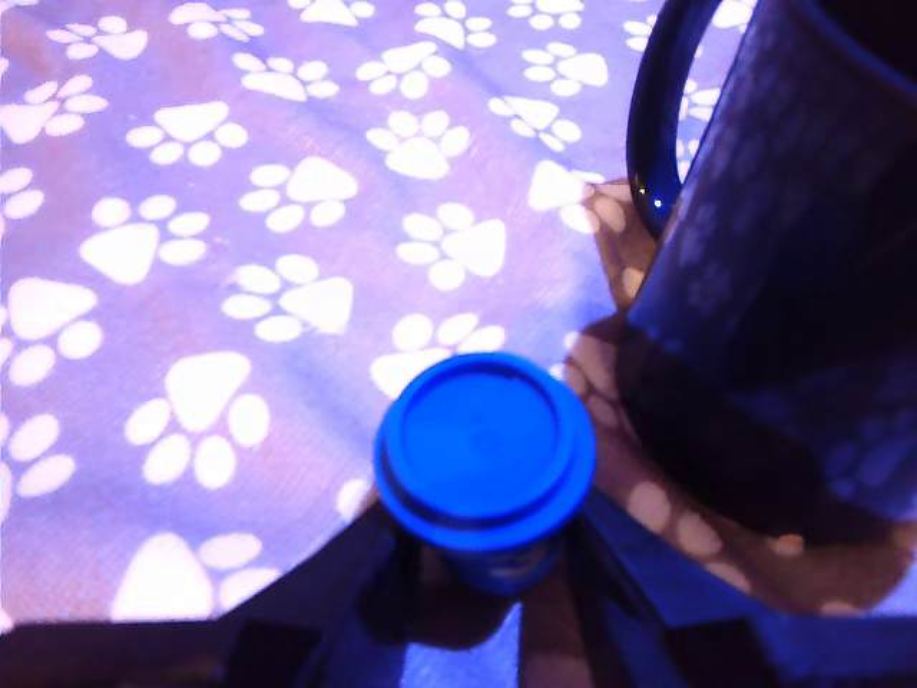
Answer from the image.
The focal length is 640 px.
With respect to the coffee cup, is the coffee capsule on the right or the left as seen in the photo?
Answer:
Left.
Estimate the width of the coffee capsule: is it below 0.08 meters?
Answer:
Yes.
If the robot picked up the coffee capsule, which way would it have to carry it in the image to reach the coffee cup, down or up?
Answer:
Up.
